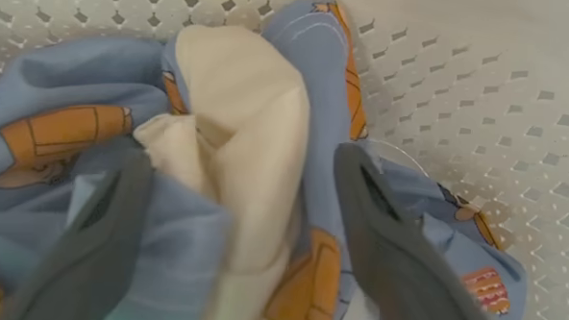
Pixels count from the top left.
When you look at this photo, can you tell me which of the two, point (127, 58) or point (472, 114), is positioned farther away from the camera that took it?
point (472, 114)
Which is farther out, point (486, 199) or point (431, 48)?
point (486, 199)
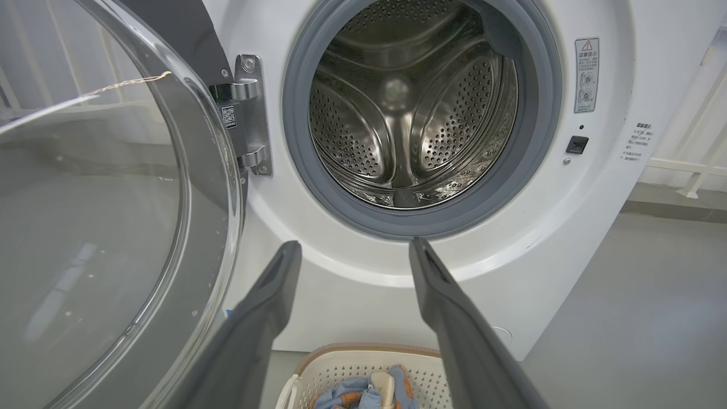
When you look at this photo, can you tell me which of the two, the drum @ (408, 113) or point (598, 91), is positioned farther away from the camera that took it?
the drum @ (408, 113)
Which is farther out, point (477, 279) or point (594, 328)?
point (594, 328)
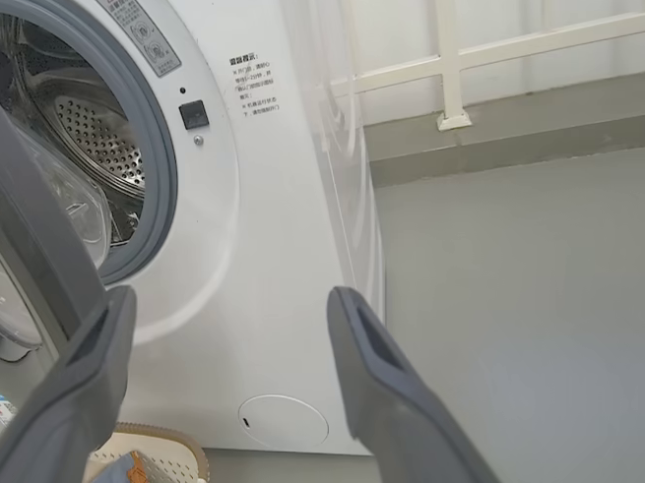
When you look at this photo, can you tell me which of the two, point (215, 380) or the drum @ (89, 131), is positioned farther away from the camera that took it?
the drum @ (89, 131)
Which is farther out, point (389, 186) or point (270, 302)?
point (389, 186)
